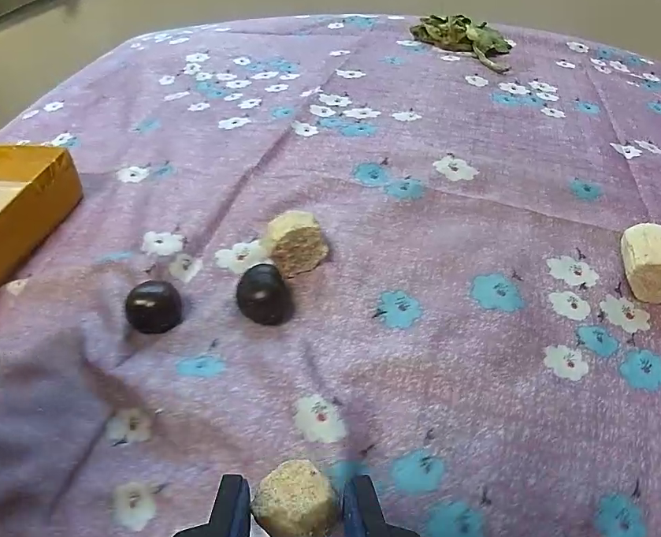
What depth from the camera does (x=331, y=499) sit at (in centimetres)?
10.9

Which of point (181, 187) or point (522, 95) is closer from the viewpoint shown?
point (181, 187)

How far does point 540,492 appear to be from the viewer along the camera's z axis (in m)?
0.147

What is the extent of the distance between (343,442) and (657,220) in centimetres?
24.4

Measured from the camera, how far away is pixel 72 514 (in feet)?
0.488

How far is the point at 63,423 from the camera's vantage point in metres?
0.181

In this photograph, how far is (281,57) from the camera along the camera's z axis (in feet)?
1.616

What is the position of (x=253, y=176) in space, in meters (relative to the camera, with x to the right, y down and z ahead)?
(-0.048, -0.059, 0.302)

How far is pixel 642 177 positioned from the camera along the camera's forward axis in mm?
293

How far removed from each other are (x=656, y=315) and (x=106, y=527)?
264 millimetres

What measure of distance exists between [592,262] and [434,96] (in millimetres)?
214

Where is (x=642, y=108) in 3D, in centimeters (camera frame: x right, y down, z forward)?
(30.2, -17.1, 38.4)

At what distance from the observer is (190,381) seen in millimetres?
193

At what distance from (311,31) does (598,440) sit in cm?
55.0

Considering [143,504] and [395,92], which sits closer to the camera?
[143,504]

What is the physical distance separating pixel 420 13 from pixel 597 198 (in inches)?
41.65

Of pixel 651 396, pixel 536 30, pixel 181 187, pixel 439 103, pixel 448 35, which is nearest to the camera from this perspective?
pixel 651 396

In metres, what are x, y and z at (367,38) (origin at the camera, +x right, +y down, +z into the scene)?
(0.047, -0.271, 0.522)

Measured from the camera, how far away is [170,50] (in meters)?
0.523

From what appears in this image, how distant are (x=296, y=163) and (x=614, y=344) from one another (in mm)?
214

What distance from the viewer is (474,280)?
223 millimetres

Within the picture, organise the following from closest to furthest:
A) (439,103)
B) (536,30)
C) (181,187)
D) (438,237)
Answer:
(438,237), (181,187), (439,103), (536,30)

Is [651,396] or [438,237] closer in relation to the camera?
[651,396]
